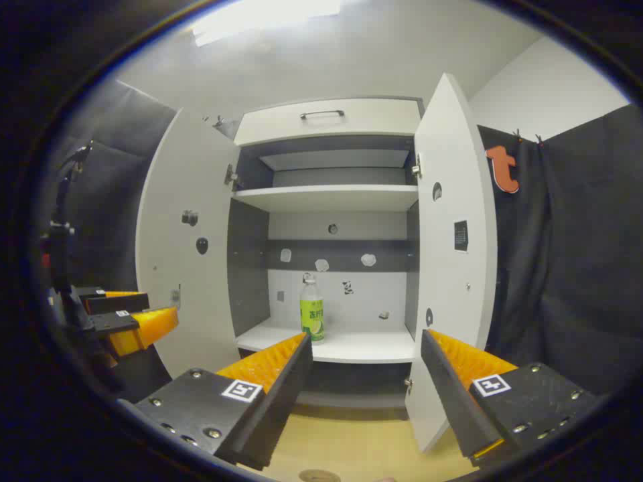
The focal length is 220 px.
Between the spot at pixel (284, 211) and the spot at pixel (487, 218), the one more in the foreground is the spot at pixel (487, 218).
Of the spot at pixel (267, 122) and the spot at pixel (386, 312), the more distant from the viewpoint is the spot at pixel (386, 312).
Between the spot at pixel (384, 191) and the spot at pixel (331, 314), the nearer to the camera turns out to be the spot at pixel (384, 191).
Along the camera's viewing axis, the spot at pixel (299, 327) is 69.2 centimetres out.
